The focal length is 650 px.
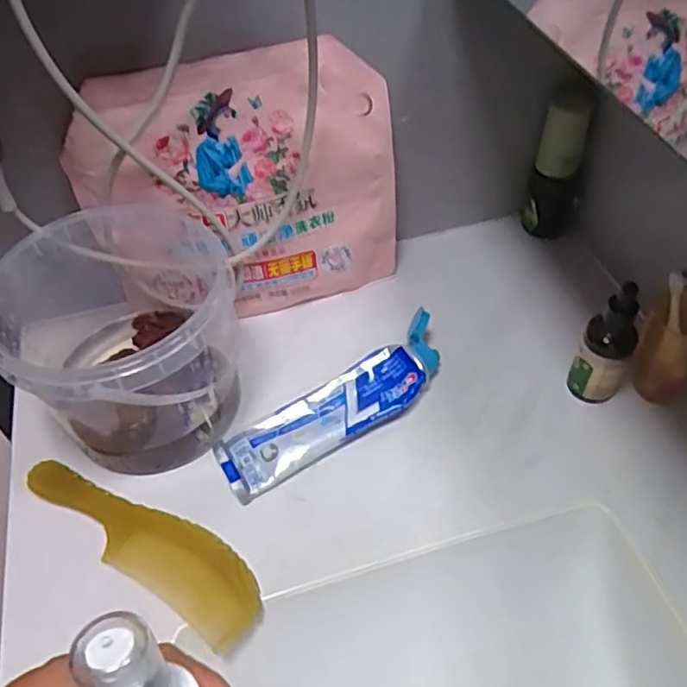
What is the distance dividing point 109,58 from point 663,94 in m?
0.46

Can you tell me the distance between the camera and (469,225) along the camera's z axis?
653mm

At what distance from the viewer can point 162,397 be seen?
1.341ft

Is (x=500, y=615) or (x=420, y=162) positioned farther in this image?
(x=420, y=162)

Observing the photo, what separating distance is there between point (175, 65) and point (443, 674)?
1.491ft

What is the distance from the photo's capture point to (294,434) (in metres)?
0.49

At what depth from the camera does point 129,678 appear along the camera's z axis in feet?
0.70

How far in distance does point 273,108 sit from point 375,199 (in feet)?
0.40

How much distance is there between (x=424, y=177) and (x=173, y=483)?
34.9 cm

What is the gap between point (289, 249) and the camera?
54.5 cm

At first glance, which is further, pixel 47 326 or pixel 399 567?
pixel 47 326

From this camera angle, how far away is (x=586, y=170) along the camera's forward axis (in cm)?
61.0

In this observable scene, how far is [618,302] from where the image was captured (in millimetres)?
455

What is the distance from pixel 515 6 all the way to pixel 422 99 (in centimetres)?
9.5

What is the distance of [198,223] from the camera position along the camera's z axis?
498 mm

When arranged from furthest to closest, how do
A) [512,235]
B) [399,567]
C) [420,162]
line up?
1. [512,235]
2. [420,162]
3. [399,567]

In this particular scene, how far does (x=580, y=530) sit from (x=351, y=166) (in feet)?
1.07

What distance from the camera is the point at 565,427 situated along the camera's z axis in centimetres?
51.1

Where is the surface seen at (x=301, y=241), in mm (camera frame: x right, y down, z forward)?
(-35, -86, 545)

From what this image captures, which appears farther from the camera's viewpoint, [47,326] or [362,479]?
[47,326]

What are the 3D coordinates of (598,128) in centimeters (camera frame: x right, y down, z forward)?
(22.6, -19.1, 57.8)

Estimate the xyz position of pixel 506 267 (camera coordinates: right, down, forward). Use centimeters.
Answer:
(15.9, -7.4, 63.5)

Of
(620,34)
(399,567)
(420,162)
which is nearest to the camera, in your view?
(399,567)
